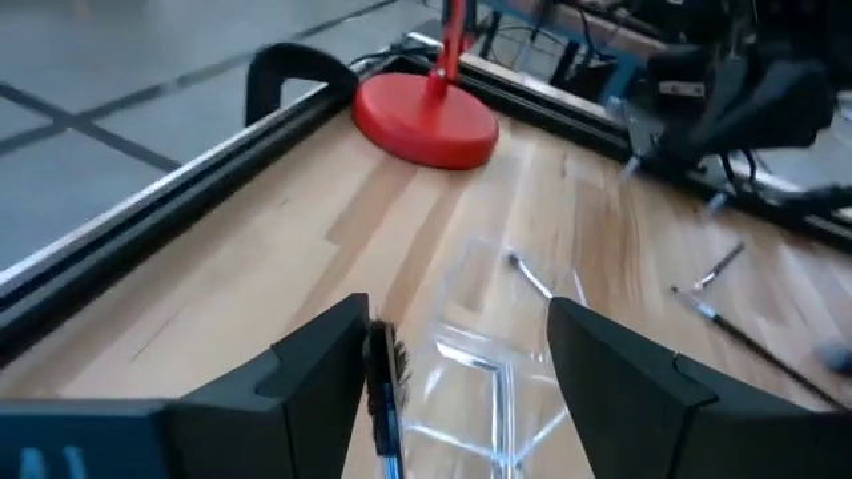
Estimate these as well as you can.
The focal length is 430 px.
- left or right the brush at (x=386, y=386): Left.
